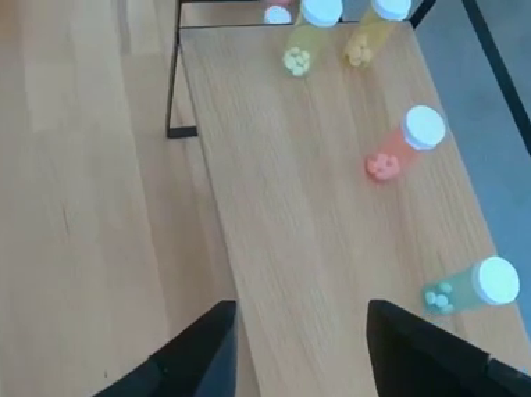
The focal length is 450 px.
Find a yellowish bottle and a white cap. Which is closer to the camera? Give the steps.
Yellowish bottle: at (319, 22), depth: about 28.1 cm
White cap: at (495, 275), depth: about 25.1 cm
Depths: 25.1 < 28.1
Closer to the camera: white cap
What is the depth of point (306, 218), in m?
0.302
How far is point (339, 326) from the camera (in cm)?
28.5
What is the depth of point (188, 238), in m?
0.430
